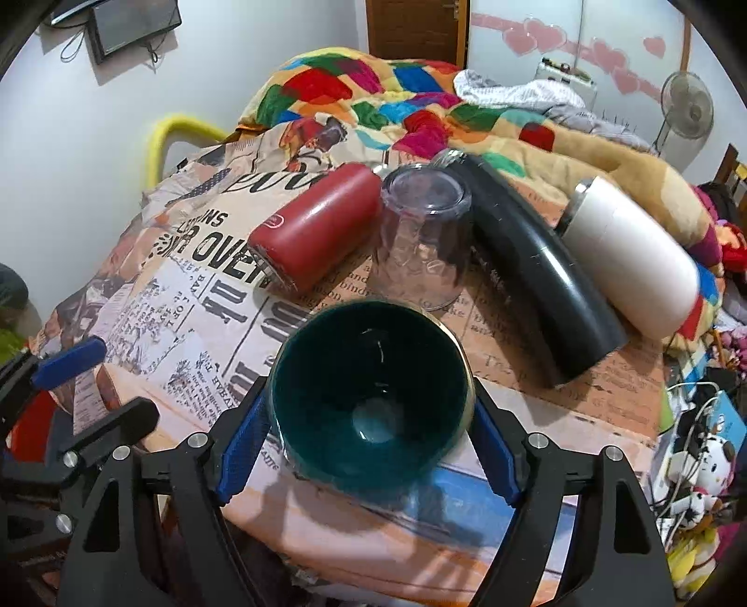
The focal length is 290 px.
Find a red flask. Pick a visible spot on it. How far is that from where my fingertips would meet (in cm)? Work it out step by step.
Where the fingertips would meet: pixel (366, 388), depth ≈ 12.9 cm
Red flask: pixel (299, 243), depth ≈ 18.1 cm
Ahead = object depth - fingertip depth = 18.1 - 12.9 = 5.2 cm
Right of the fingertips ≈ -4.3 cm
Down from the fingertips ≈ -7.9 cm
Distance = √(ahead² + right² + down²) = √(5.2² + (-4.3)² + (-7.9)²) = 10.4 cm
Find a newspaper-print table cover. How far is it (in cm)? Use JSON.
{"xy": [190, 321], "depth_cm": 22.4}
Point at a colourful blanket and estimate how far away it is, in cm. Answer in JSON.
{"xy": [403, 106], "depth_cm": 60.1}
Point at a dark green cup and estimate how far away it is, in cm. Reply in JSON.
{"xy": [372, 388], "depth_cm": 14.3}
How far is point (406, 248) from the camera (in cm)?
16.5
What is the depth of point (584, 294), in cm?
13.1
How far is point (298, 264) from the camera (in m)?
0.183
